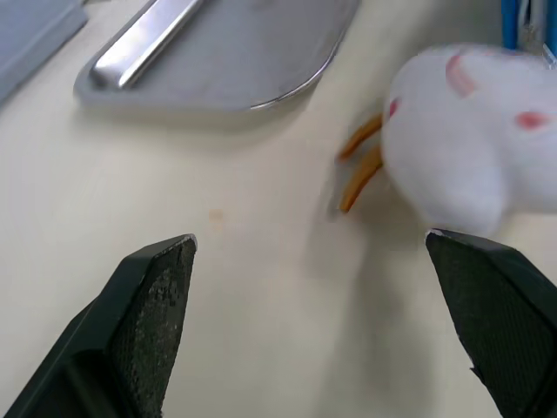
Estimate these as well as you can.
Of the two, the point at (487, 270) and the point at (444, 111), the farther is the point at (444, 111).
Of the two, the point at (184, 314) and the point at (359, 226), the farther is the point at (359, 226).
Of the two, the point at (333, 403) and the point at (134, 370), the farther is the point at (333, 403).
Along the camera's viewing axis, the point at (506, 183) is 10.0 cm out.
